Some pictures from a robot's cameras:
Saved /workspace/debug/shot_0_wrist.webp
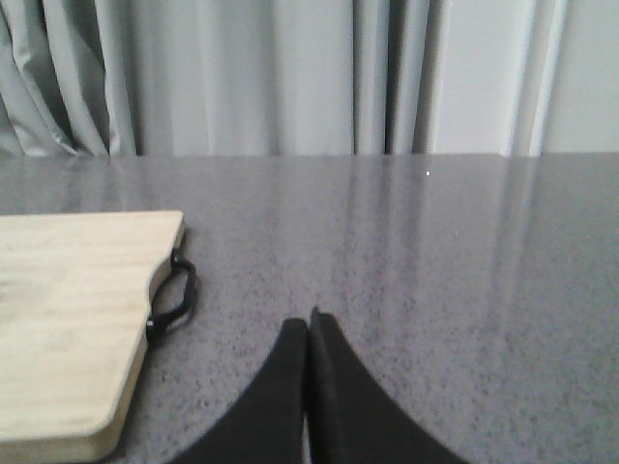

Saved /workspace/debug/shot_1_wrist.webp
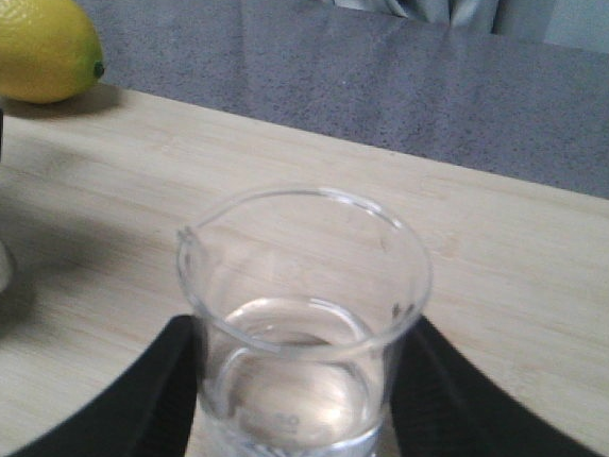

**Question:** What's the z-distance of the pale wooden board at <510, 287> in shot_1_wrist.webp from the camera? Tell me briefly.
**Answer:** Approximately 185 millimeters.

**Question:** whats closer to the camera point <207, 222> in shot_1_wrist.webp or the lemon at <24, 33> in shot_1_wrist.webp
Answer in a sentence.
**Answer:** Point <207, 222> in shot_1_wrist.webp is nearer the lens.

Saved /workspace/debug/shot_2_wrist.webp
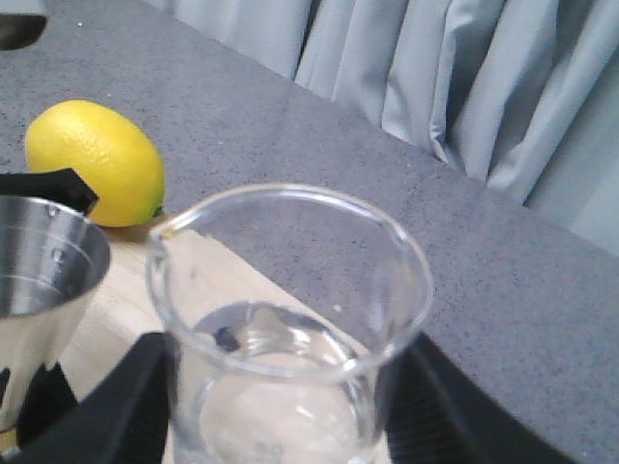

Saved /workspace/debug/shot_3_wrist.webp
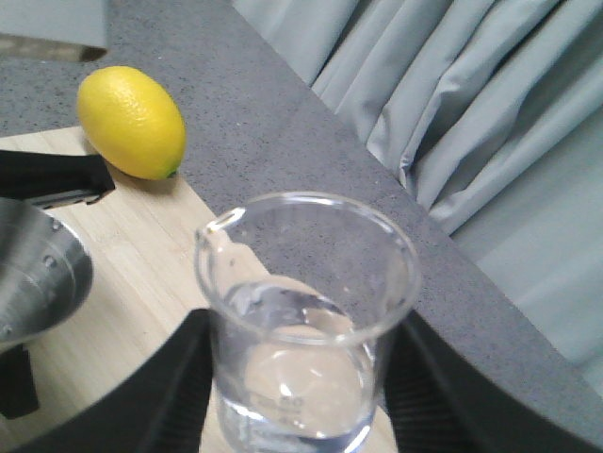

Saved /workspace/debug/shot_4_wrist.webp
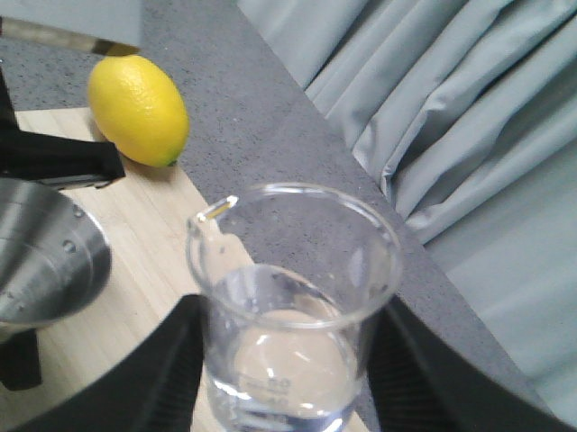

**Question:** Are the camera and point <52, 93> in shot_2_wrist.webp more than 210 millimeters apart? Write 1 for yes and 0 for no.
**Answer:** 1

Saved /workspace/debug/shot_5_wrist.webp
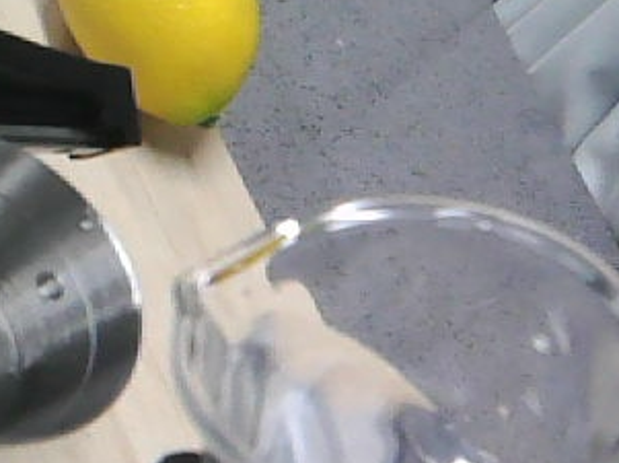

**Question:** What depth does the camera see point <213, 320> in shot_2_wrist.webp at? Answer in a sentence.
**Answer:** The depth is 142 millimeters.

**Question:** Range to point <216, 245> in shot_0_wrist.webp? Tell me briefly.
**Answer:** About 426 millimeters from the camera.

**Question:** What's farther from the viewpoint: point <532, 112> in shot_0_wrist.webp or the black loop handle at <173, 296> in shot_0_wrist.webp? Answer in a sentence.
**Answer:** I think point <532, 112> in shot_0_wrist.webp.

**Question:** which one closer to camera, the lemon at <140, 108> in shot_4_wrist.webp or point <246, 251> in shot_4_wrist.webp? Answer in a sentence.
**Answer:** Point <246, 251> in shot_4_wrist.webp is nearer the lens.

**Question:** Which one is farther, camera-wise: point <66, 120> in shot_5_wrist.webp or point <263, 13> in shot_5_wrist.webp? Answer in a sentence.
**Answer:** Point <263, 13> in shot_5_wrist.webp is deeper.

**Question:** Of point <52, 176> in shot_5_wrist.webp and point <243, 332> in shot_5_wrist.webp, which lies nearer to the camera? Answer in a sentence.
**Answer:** Point <243, 332> in shot_5_wrist.webp is nearer.

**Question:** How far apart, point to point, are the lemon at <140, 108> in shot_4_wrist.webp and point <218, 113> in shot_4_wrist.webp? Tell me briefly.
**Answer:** Roughly 190 millimeters in a straight line.

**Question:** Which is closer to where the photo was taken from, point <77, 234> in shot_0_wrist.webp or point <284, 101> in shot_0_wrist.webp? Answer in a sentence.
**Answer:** I'd say point <77, 234> in shot_0_wrist.webp.

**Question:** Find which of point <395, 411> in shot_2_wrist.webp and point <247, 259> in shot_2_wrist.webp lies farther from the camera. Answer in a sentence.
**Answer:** Point <247, 259> in shot_2_wrist.webp is further away.

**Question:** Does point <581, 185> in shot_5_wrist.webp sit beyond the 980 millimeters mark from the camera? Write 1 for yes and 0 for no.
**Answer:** 0

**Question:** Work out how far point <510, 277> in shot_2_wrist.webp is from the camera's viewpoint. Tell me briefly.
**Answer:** Estimated at 477 millimeters.

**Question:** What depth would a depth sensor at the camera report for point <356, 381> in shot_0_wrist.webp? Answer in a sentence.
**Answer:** The camera is 84 millimeters from point <356, 381> in shot_0_wrist.webp.

